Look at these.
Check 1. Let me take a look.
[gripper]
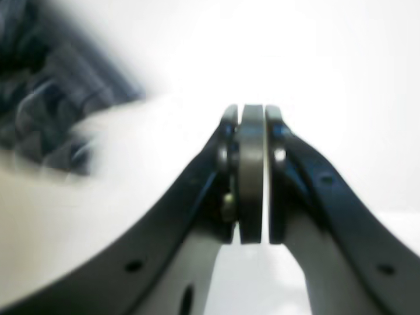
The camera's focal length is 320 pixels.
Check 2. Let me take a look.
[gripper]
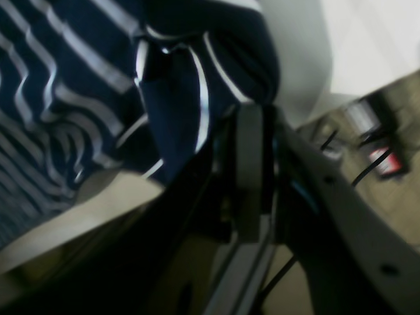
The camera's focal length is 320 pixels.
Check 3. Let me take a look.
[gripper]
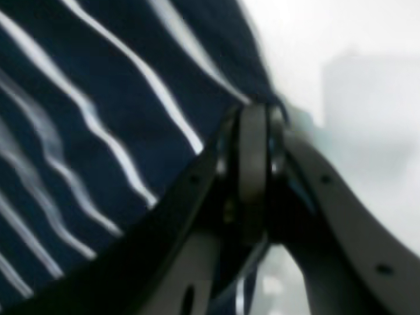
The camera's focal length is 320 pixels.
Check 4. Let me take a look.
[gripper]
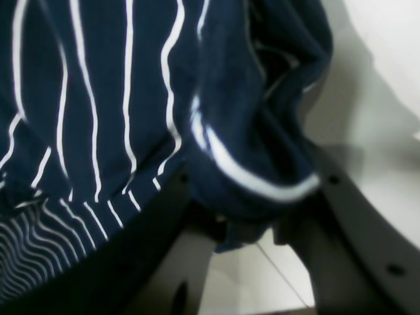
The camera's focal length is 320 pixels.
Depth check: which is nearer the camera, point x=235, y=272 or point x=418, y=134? Point x=418, y=134
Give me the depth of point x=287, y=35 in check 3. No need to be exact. 11 cm
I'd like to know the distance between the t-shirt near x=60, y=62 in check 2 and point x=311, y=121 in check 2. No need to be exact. 16 cm
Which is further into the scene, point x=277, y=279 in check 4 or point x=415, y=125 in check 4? Point x=277, y=279 in check 4
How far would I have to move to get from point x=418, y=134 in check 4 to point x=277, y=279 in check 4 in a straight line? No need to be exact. 11 cm
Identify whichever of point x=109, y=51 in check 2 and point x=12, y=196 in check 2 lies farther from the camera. Point x=12, y=196 in check 2
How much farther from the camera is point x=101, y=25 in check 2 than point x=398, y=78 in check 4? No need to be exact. 9 cm
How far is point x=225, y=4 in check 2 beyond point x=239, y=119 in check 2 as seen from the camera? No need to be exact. 4 cm
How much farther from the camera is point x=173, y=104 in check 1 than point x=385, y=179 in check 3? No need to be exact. 26 cm
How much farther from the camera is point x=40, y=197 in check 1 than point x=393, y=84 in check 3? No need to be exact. 28 cm
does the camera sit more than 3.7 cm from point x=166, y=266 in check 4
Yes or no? Yes
